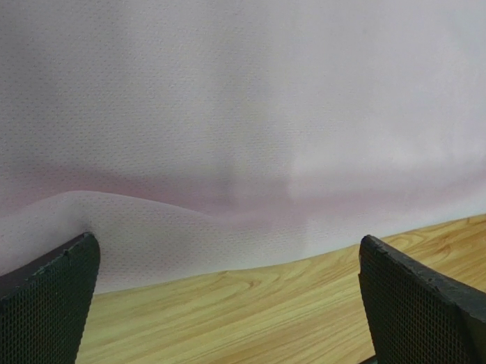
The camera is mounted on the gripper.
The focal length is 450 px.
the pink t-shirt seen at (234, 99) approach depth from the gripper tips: 5.2 cm
